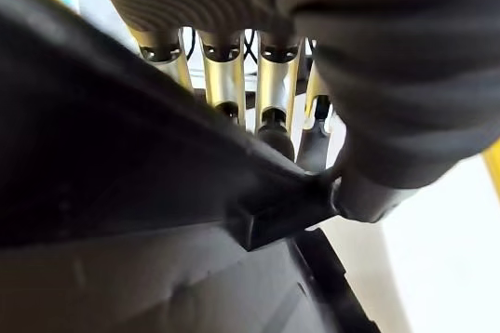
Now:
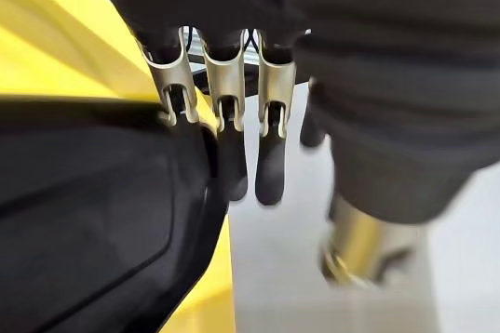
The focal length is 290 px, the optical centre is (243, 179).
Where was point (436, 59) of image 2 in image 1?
on the gripper
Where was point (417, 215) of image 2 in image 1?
on the gripper
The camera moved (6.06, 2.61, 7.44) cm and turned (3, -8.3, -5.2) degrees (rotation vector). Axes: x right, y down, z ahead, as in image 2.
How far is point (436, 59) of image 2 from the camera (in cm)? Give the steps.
Same point in image 1: it moves with the camera, so can't triangulate
Depth by eye ≈ 5.7 cm
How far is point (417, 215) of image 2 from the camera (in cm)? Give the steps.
Same point in image 1: it moves with the camera, so can't triangulate
Depth by eye ≈ 10.2 cm
